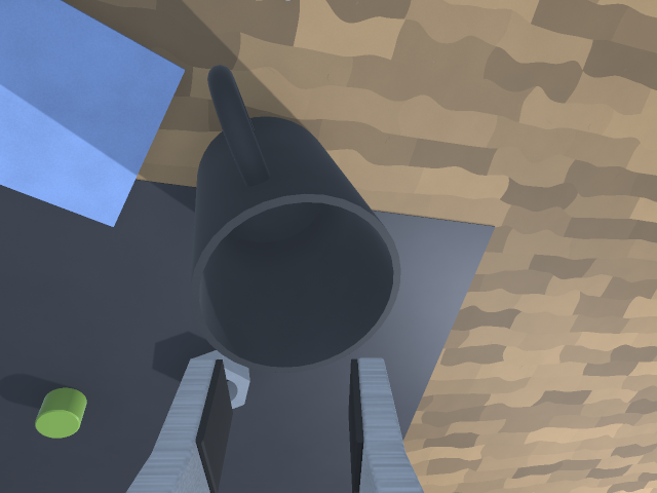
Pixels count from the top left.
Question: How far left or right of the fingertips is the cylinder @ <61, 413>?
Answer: 6.2 in left.

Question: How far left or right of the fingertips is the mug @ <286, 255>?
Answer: 0.5 in left.

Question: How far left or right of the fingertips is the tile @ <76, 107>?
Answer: 4.4 in left.

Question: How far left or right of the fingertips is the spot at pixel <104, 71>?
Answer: 3.8 in left.

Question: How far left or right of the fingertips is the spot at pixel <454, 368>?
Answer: 4.7 in right.

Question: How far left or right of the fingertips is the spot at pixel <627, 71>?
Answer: 8.0 in right.

